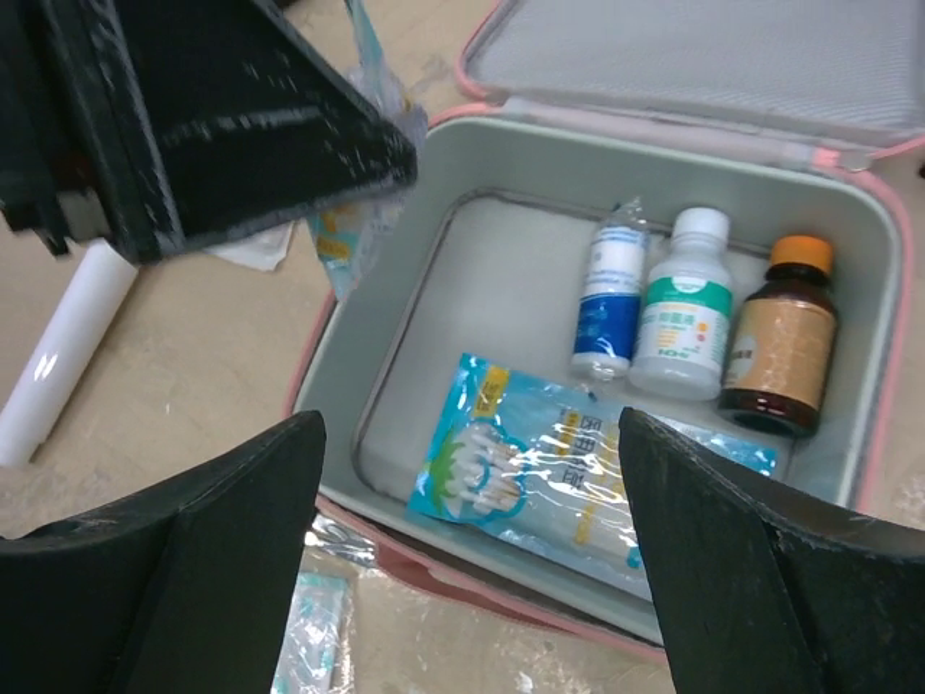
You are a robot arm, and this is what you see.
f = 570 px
Operator: 40 centimeters forward along the gripper axis — would that still leave it short of the case at pixel (749,109)? Answer yes or no.
Robot: No
Operator: Distance from the jaw tips to the white plastic bottle at pixel (680,354) along the approach axis? Give it in cm.
Robot: 9.6
Operator: Where does the white plastic bottle at pixel (680,354) sit, left or right, with respect to the gripper?
Robot: right
Operator: Which direction and how far sideways to align the fingertips with the case at pixel (749,109)? Give it in cm. Count right as positive.
Robot: +13.1
